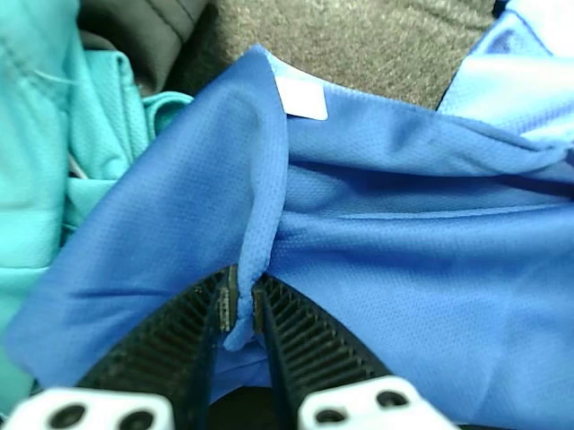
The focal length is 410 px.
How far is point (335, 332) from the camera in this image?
9.6 cm

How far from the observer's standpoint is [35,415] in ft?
0.222
